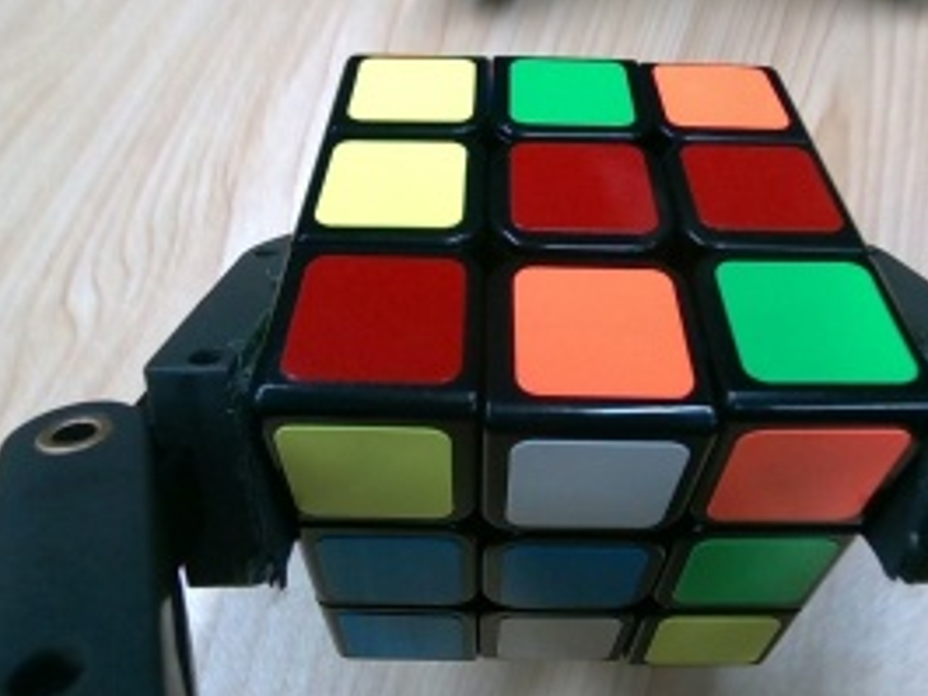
The real-world width of the puzzle cube at 586,320 is close to 62 mm.
